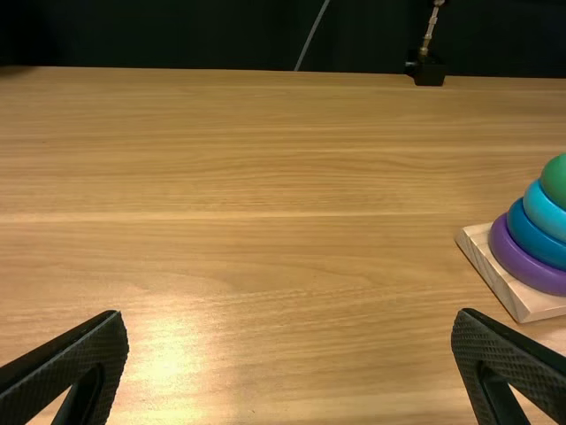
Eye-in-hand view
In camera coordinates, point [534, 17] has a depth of 55.9 centimeters.
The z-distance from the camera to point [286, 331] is 22.9 centimeters.
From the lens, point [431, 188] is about 35.6 centimeters away.
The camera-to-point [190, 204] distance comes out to 32.0 centimeters.
